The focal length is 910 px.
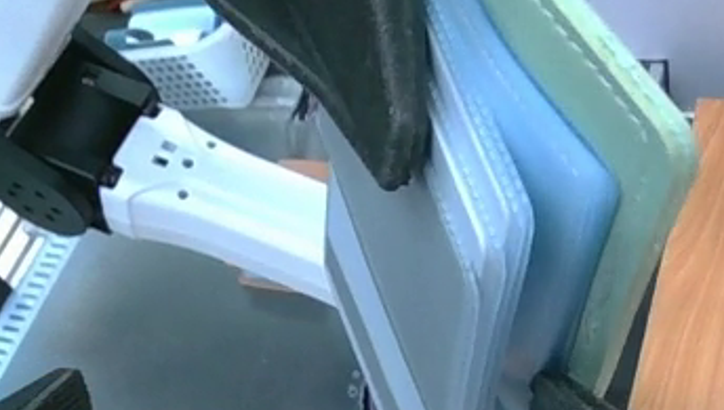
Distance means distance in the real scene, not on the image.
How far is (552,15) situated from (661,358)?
1.663 ft

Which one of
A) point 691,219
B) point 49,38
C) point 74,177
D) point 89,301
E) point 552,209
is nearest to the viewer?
point 552,209

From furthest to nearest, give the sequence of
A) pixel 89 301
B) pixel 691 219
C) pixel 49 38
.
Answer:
pixel 89 301
pixel 691 219
pixel 49 38

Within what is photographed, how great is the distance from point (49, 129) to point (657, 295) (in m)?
0.390

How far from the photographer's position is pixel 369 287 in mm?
172

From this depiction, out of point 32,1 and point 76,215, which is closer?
point 32,1

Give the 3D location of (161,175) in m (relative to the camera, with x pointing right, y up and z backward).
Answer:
(-0.106, 0.015, -0.477)

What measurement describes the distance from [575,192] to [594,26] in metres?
0.019

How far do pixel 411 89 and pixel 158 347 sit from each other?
0.604 meters

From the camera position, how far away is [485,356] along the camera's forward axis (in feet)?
0.405

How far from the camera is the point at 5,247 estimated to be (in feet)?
2.704

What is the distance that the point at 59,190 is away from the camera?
463mm

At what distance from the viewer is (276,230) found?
0.469m

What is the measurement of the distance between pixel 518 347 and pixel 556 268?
2.1 centimetres

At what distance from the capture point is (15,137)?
457 mm

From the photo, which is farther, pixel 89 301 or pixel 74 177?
pixel 89 301

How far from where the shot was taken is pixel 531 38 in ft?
0.357

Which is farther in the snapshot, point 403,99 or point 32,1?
point 32,1

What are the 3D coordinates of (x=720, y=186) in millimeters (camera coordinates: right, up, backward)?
(249, 12, -635)

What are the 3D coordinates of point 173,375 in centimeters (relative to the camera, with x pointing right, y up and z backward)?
(-14.2, -12.9, -67.3)

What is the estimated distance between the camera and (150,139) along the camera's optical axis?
48.6cm

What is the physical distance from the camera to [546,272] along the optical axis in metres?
0.118

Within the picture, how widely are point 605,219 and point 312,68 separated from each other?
64 millimetres
